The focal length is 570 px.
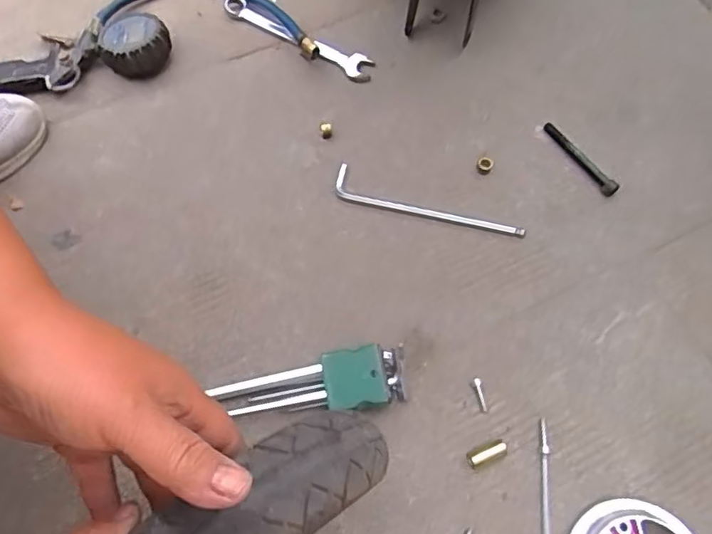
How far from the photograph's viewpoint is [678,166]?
0.589 m

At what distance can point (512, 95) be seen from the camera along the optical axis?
608mm

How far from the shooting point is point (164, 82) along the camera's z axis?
62.0cm

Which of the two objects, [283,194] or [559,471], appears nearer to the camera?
[559,471]

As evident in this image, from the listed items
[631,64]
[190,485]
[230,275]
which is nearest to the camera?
[190,485]

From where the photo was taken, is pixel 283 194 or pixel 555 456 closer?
pixel 555 456

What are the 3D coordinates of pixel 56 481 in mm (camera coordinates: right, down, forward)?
(-237, 170, 447)

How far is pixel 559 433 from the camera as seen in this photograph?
1.529ft

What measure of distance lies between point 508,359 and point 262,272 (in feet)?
0.765

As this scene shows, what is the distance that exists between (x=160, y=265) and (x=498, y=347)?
0.313 meters

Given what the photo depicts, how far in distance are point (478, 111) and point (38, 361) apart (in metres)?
0.492

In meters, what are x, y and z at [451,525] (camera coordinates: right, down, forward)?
(0.073, 0.198, 0.434)

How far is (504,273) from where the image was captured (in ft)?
1.730

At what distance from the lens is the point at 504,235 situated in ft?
1.776

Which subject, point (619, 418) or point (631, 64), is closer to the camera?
point (619, 418)

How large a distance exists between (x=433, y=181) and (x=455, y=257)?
0.283 feet

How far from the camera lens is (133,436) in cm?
21.9

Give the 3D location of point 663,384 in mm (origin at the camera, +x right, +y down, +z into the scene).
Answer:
(264, 100, 485)

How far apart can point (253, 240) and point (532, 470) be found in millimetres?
314

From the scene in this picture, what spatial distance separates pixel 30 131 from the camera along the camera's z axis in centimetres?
57.0

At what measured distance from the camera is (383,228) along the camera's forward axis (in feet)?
1.784

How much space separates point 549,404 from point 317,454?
266 millimetres

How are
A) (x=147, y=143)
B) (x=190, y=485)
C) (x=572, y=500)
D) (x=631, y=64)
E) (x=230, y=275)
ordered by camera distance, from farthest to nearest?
(x=631, y=64), (x=147, y=143), (x=230, y=275), (x=572, y=500), (x=190, y=485)
